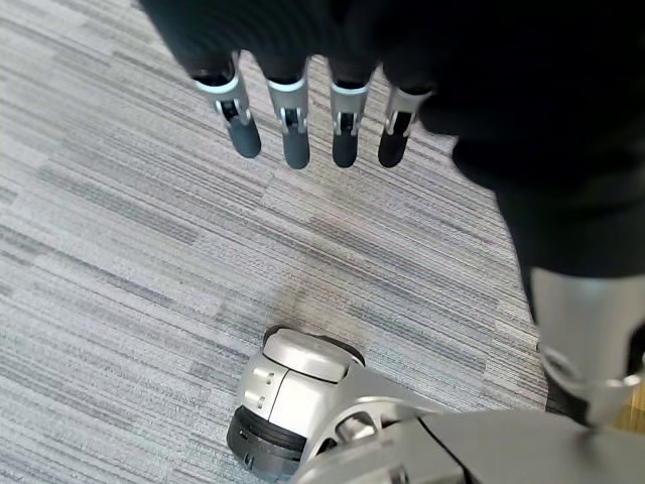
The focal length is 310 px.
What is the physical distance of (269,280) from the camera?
24.84 inches

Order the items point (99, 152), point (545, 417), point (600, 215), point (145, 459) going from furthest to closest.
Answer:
1. point (99, 152)
2. point (145, 459)
3. point (545, 417)
4. point (600, 215)

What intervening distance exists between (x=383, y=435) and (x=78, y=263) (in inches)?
26.32

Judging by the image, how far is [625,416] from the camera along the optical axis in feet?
1.853

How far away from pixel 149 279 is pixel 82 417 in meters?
0.248

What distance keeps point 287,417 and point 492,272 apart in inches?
24.32

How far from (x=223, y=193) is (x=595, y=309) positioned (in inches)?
26.12

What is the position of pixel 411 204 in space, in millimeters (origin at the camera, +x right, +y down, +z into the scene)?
(191, -128, 727)

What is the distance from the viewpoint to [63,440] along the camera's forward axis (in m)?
0.515

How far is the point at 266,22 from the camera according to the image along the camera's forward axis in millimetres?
66

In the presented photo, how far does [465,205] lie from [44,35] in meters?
1.043

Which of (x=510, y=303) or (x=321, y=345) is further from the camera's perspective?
(x=510, y=303)

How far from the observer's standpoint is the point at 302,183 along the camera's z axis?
69.9 cm

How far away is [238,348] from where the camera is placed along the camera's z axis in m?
0.590

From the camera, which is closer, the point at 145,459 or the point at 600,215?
the point at 600,215

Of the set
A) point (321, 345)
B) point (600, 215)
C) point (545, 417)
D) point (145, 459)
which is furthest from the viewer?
point (145, 459)

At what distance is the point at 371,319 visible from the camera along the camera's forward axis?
641 mm

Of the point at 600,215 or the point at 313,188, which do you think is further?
the point at 313,188

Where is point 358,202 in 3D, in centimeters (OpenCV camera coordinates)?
(6.6, -13.0, 70.7)

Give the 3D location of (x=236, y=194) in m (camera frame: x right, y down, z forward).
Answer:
(-0.196, -0.139, 0.669)

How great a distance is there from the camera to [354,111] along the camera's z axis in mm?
142

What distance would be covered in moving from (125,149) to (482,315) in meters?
0.833

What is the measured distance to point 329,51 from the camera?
0.230 feet
